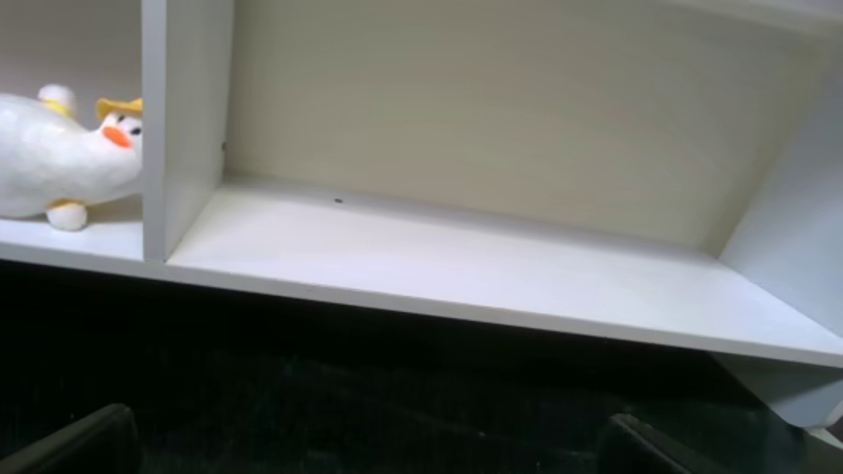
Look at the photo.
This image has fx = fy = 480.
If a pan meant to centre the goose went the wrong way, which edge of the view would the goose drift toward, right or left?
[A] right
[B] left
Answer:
[B]
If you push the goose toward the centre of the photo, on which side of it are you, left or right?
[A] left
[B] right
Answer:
[A]
